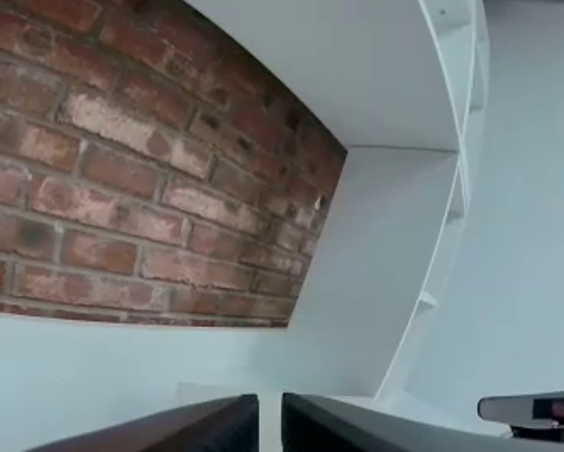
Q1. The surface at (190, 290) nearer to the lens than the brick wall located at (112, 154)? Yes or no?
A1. No.

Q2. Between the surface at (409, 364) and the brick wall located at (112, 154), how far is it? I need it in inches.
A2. I get 30in.

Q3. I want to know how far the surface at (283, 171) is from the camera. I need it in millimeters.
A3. It's roughly 555mm from the lens.

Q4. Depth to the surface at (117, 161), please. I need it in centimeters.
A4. It's 32cm away.

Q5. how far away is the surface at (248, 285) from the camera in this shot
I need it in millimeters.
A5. The camera is 538mm from the surface at (248, 285).

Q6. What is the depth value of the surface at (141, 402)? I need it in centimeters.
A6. Roughly 29cm.

